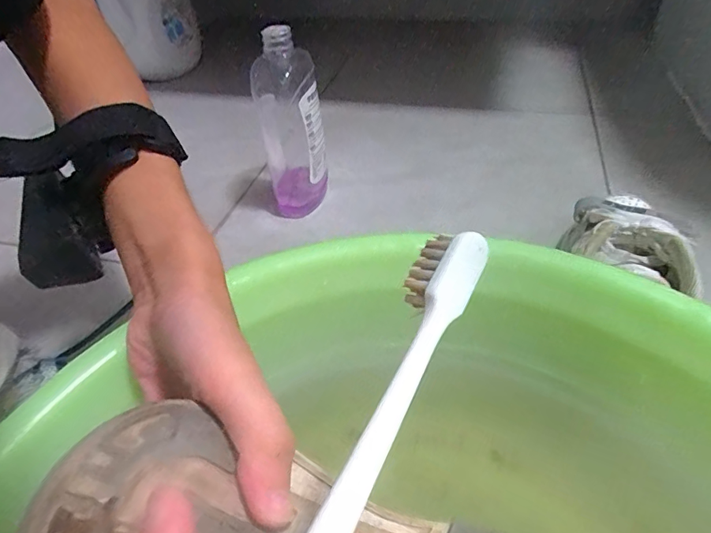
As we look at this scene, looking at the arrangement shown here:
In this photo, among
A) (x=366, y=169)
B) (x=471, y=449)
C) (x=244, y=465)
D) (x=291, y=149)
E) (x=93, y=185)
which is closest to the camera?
(x=244, y=465)

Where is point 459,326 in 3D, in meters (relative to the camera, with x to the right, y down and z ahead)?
(0.060, 0.035, 0.261)

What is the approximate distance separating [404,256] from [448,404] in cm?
9.8

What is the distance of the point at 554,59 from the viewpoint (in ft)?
1.995

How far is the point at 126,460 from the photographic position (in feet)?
0.434

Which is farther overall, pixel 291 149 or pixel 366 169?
pixel 366 169

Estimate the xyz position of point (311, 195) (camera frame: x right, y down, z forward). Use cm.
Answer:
(-4.7, -7.6, 48.1)

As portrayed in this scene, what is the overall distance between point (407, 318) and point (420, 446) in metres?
0.082

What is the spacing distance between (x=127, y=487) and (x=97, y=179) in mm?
150

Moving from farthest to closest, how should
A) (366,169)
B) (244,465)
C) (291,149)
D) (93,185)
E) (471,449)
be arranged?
(366,169), (291,149), (471,449), (93,185), (244,465)

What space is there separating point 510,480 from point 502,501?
0.013 m

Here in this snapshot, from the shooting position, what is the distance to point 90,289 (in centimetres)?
42.6

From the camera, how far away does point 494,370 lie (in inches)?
10.19

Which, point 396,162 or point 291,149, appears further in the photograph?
point 396,162

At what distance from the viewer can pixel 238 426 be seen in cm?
14.3

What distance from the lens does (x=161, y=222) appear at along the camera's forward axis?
0.200 metres

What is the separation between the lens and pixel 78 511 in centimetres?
12.0

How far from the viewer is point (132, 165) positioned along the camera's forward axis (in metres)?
0.211

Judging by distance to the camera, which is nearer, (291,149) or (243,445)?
(243,445)

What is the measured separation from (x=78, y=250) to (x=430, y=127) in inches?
18.87

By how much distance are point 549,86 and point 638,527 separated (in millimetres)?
588

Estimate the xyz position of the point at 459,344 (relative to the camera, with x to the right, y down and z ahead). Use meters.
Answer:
(0.061, 0.046, 0.264)

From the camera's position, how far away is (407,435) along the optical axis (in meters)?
0.280
